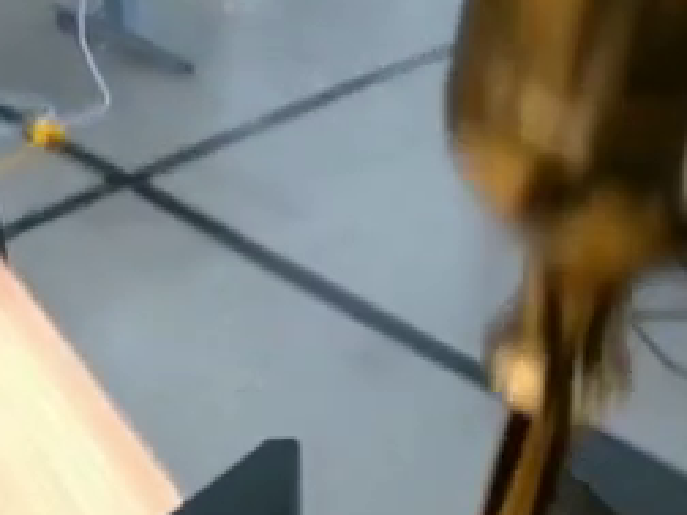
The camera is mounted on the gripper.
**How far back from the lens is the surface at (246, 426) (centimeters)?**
170.1 cm.

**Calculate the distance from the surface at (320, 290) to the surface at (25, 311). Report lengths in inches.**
67.1 in.

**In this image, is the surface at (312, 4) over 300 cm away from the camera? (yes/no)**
Yes.

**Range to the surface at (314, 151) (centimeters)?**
264.0 cm.

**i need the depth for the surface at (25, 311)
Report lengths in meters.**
0.374 m.

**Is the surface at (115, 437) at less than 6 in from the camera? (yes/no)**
No.

